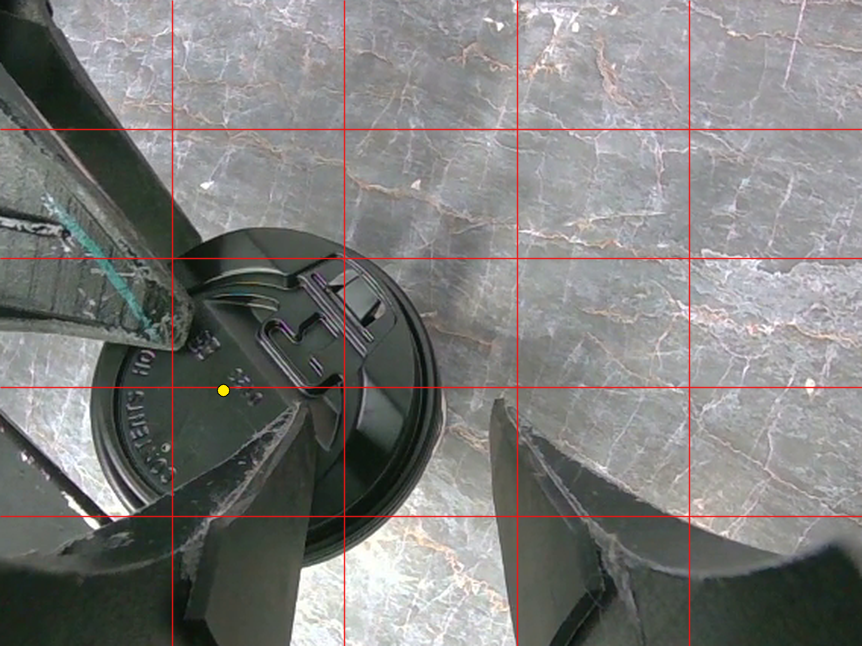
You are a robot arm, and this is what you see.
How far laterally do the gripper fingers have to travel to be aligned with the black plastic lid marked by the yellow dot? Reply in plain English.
Around 0.043 metres left.
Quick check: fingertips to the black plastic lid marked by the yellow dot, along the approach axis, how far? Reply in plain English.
Approx. 0.011 metres.
